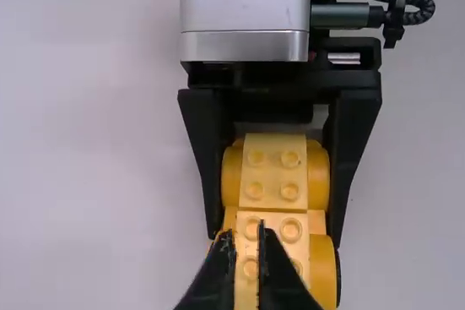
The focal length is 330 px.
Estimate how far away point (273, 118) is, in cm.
21.5
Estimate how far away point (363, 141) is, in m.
0.15
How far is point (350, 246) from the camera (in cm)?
18.0
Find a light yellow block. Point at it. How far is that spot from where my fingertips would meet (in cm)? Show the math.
Where the fingertips would meet: pixel (241, 249), depth ≈ 9.5 cm
Light yellow block: pixel (274, 165), depth ≈ 15.9 cm
Ahead = object depth − fingertip depth = 15.9 − 9.5 = 6.4 cm
Right of the fingertips ≈ 1.7 cm
Down from the fingertips ≈ -1.8 cm
Straight-line distance = √(ahead² + right² + down²) = √(6.4² + 1.7² + (-1.8)²) = 6.9 cm
